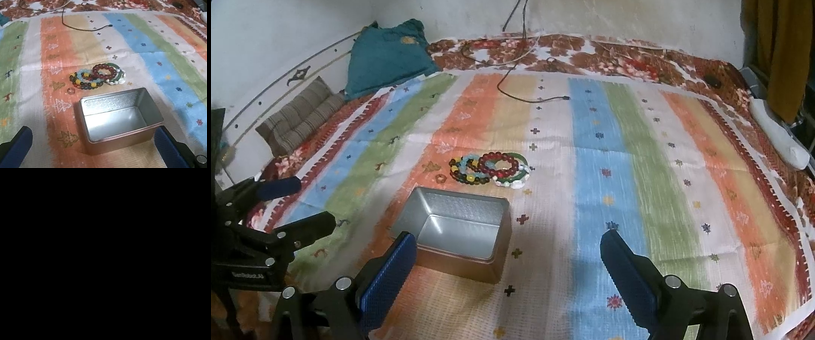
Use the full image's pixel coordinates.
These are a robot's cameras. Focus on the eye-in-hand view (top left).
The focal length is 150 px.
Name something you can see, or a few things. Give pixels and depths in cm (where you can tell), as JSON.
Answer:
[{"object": "small ring", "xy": [71, 90]}, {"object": "black cable", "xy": [80, 29]}, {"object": "striped cloth", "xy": [164, 51], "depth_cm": 53.5}]

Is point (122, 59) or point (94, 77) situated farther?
point (122, 59)

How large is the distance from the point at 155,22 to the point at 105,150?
0.74m

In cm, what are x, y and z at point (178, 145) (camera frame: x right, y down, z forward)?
(4.9, 3.9, 8.1)

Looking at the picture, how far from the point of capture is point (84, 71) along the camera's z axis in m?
0.42

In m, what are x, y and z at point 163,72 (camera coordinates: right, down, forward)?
(0.193, -0.037, 0.454)

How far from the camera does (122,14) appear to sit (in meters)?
0.77

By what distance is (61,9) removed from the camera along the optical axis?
0.75 meters

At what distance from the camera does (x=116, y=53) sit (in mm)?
491

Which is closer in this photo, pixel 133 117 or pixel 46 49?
pixel 133 117

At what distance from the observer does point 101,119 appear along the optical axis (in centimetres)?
31.8

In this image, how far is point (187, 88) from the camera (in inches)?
16.28

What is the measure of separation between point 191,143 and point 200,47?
1.799 ft

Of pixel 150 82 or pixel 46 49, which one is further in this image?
pixel 46 49

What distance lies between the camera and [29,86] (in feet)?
1.18

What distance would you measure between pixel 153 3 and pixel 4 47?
3.225 feet

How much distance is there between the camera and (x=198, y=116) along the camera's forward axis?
1.121 feet

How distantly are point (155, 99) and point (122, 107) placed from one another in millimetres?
100
